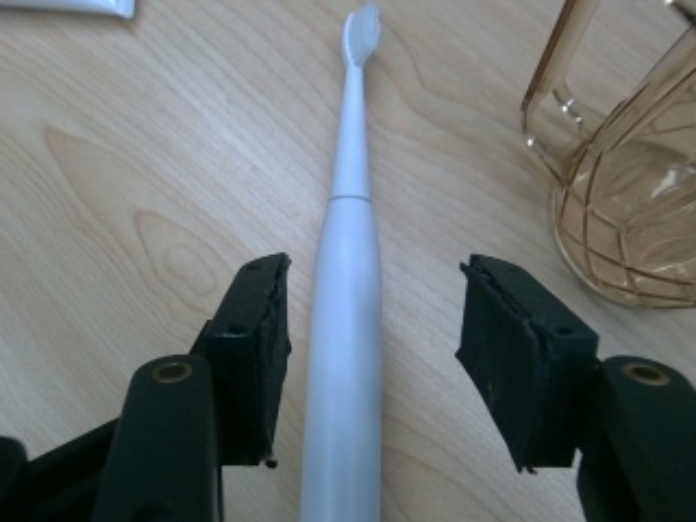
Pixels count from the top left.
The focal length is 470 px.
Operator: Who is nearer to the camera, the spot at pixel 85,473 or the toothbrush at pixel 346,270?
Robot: the spot at pixel 85,473
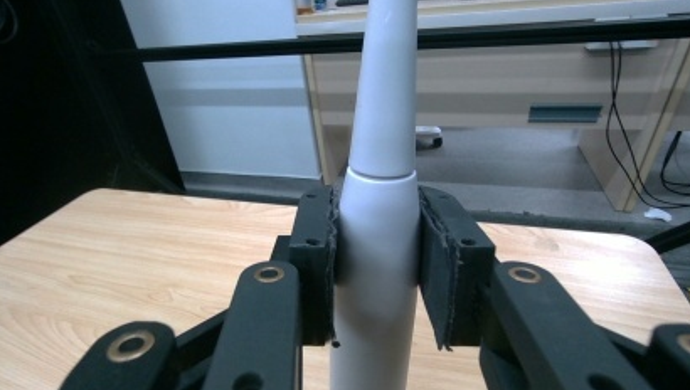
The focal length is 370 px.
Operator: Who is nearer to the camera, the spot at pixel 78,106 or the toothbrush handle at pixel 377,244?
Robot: the toothbrush handle at pixel 377,244
